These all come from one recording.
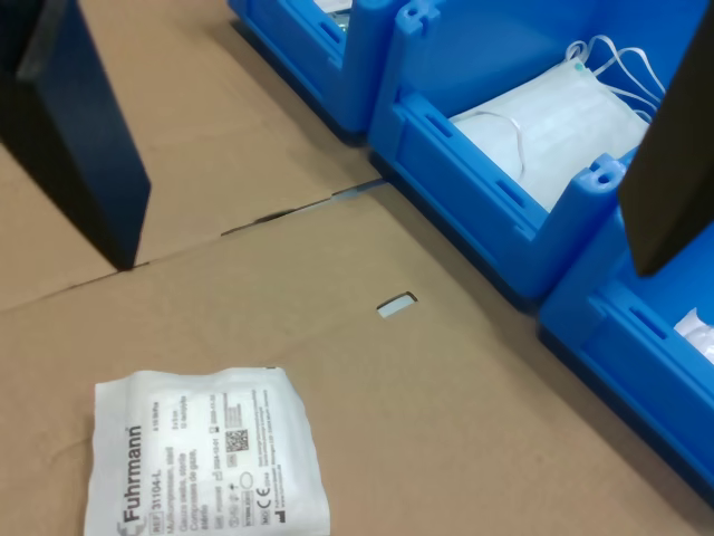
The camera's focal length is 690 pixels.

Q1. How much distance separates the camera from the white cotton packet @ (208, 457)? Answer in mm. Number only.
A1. 257

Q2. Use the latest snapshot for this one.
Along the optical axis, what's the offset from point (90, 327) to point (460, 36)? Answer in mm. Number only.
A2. 99

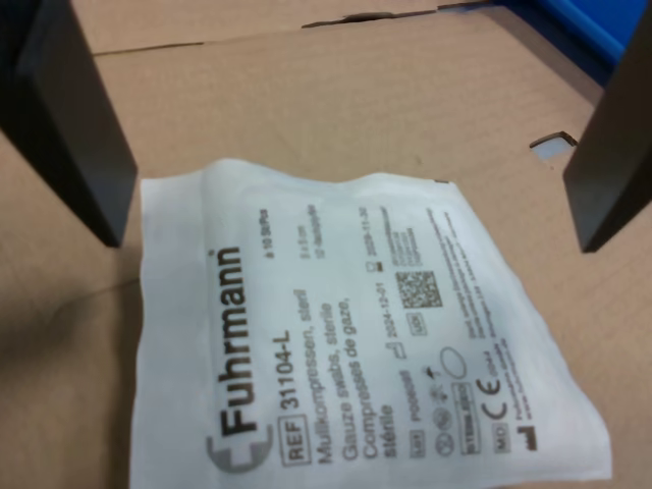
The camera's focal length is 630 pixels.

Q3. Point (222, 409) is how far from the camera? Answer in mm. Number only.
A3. 100

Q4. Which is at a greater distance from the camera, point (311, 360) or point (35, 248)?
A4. point (35, 248)

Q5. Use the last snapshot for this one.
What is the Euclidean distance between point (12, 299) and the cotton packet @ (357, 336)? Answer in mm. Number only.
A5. 69

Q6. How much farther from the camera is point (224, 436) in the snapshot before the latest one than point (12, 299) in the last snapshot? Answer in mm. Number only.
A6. 138

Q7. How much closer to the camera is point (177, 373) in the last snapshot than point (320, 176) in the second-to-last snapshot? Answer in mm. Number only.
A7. 323

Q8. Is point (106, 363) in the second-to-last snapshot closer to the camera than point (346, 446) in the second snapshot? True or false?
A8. False

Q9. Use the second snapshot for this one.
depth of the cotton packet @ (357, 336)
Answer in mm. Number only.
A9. 112

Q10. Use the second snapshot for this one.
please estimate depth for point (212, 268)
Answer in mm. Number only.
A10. 116

